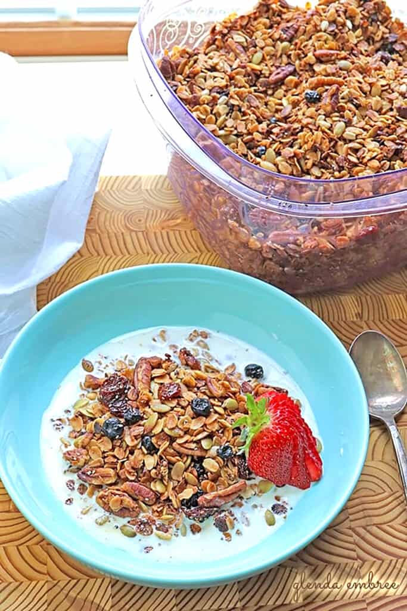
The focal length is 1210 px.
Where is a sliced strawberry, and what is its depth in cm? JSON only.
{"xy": [279, 441], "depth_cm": 63.0}
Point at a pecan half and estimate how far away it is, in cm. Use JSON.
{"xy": [221, 495], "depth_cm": 63.7}
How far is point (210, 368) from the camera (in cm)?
69.7
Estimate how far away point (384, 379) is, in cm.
71.3
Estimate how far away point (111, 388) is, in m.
0.677
